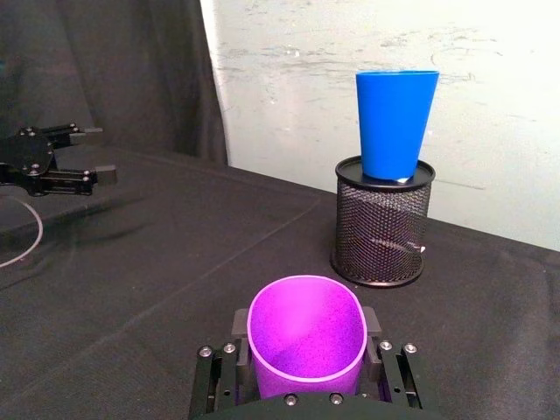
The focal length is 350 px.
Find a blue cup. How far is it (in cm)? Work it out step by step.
Location: (394, 98)
Endpoints: (397, 71), (397, 179)
Size in the image = 179 - 71 = 108 px
Real size ≈ 8.4 cm
Distance from the camera = focal length × real size / size in the image = 350 × 8.4 / 108 = 27.2 cm
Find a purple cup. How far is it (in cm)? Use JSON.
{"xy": [306, 323], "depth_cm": 17.2}
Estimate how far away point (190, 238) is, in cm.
40.2
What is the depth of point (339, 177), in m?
0.295
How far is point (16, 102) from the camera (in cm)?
68.3
